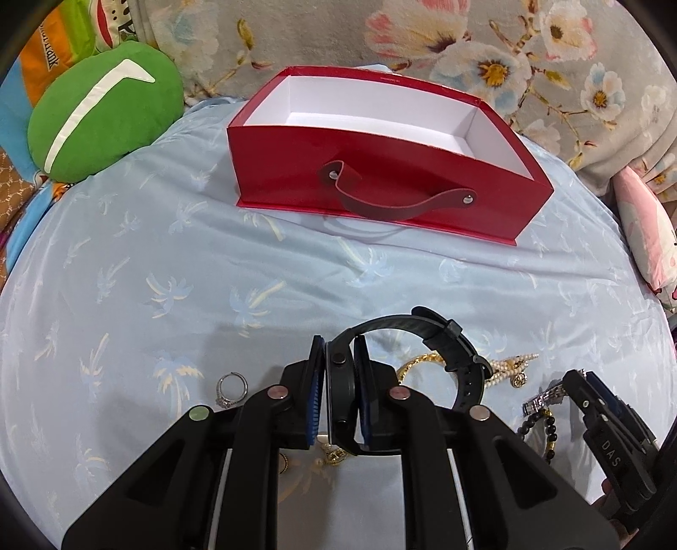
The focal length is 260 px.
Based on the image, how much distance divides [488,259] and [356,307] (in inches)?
6.08

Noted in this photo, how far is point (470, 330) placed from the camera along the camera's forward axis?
18.8cm

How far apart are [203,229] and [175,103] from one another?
0.402 metres

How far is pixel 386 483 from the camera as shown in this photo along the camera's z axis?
0.392 feet

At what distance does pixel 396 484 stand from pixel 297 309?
140 mm

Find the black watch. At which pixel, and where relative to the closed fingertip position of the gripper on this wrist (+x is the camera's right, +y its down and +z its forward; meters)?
(448, 344), offset (0.056, 0.001, -0.010)

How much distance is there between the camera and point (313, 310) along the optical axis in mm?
187

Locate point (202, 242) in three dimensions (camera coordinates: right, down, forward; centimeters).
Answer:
(-12.5, -3.0, 21.4)

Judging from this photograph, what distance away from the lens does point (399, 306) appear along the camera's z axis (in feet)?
0.643

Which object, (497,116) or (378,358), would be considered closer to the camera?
(378,358)

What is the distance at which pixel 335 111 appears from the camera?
37.4 cm

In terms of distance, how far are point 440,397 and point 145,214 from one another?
336 millimetres

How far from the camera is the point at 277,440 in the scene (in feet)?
0.201

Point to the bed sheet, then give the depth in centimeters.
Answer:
[169, 253], 20.4 centimeters

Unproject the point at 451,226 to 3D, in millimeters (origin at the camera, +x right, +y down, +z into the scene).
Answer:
(121, -51, 257)

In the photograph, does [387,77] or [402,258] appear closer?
[402,258]

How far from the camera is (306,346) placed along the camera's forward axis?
17.1cm

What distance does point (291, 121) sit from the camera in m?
0.359

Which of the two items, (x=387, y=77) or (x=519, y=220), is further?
(x=387, y=77)
